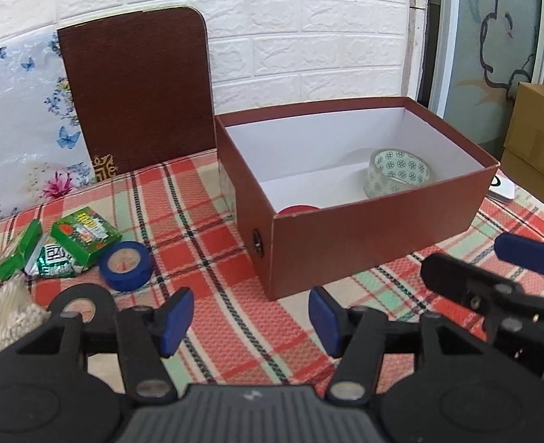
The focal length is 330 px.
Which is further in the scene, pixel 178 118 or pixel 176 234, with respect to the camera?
pixel 178 118

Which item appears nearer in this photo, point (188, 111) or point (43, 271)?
point (43, 271)

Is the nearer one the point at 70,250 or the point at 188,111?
the point at 70,250

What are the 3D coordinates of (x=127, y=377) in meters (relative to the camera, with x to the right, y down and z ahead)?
(-0.031, 0.034, 0.061)

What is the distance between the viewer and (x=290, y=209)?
1.210 ft

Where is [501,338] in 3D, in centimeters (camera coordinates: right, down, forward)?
(7.7, 3.8, 8.4)

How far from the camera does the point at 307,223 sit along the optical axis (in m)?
0.24

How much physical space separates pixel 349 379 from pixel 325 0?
24.51 inches

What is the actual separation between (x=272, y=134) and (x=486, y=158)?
26.7 cm

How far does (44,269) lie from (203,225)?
0.638ft

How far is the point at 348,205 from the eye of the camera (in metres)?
0.24

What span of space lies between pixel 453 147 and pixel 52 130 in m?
0.55

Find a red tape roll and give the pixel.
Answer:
(297, 208)

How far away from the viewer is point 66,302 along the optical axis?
0.879 ft

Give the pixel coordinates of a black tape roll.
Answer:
(82, 306)

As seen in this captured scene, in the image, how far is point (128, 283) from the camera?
301mm

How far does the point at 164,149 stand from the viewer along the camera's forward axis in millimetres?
493

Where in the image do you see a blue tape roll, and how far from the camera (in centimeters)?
(125,264), 31.4 centimeters

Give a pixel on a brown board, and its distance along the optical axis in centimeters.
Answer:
[139,90], 42.3 centimeters

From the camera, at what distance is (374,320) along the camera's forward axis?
0.09 meters

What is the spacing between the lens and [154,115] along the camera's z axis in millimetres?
456
